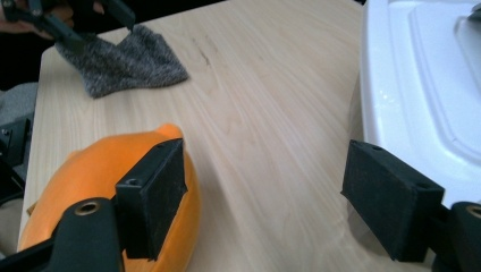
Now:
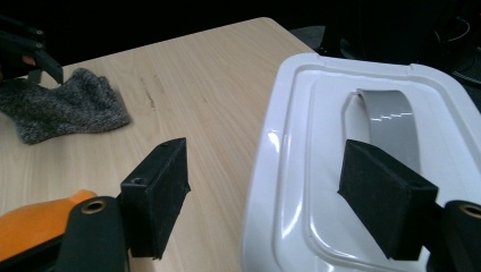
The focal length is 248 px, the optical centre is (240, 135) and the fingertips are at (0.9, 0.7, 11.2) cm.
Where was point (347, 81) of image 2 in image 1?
[450, 7]
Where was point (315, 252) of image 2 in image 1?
[463, 155]
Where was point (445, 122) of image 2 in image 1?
out of view
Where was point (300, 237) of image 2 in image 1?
[438, 145]
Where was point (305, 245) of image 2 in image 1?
[448, 151]
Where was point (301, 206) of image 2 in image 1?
[430, 116]
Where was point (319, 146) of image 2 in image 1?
[439, 67]
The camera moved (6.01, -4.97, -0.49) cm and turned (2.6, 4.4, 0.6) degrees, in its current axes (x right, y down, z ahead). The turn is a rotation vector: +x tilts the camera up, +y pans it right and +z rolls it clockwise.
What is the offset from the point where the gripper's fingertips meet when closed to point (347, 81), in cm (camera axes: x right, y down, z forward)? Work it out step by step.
In image 1: (450, 7)
Lens distortion: small
With the camera's turn undone = (450, 7) rotated by (-2.6, -4.4, -0.6) degrees = (414, 26)
Disparity in x = 414 - 347 = 67 px
Pixels from centre = 414 - 240 = 174 px
Depth = (focal length × move right - pixels from centre × move ahead) / disparity = (248 × 6.01 - 174 × (-0.49)) / 67 = (1490.48 - (-85.26)) / 67 = 1575.74 / 67 = 23.5 cm
Right of the camera ≈ 10.3 cm
Down from the camera ≈ -5.3 cm
Offset = (right, down, depth) - fingertips = (10.3, -5.3, 23.5) - (0.9, 0.7, 11.2) = (9.4, -6.0, 12.3) cm
Between the fingers? no
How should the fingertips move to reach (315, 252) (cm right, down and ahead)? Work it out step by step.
In image 1: (463, 155)
Lens distortion: small
With the camera's turn undone = (463, 155) rotated by (-2.6, -4.4, -0.6) degrees = (432, 163)
Disparity in x = 432 - 315 = 117 px
Pixels from centre = 432 - 240 = 192 px
Depth = (focal length × move right - pixels from centre × move ahead) / disparity = (248 × 6.01 - 192 × (-0.49)) / 117 = (1490.48 - (-94.08)) / 117 = 1584.56 / 117 = 13.5 cm
Right of the camera = (x - centre x) × depth / focal length = (315 - 240) × 13.5 / 248 = 4.1 cm
Down from the camera = (y - centre y) × depth / focal length = (252 - 135) × 13.5 / 248 = 6.4 cm
Offset = (right, down, depth) - fingertips = (4.1, 6.4, 13.5) - (0.9, 0.7, 11.2) = (3.2, 5.7, 2.3) cm
Between the fingers? no
